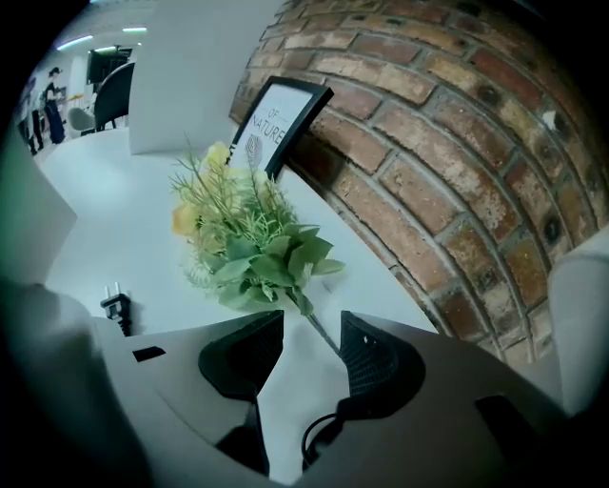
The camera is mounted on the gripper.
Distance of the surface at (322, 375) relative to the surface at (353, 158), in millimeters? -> Approximately 279 mm.
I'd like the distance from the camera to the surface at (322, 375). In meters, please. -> The camera is 0.115 m from the surface at (322, 375).
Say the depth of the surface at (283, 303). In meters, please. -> About 0.144 m.
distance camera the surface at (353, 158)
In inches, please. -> The surface at (353, 158) sits about 7.7 in away.
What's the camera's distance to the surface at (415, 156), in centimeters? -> 14.3 cm from the camera.
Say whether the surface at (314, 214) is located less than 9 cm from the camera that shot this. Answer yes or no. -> no
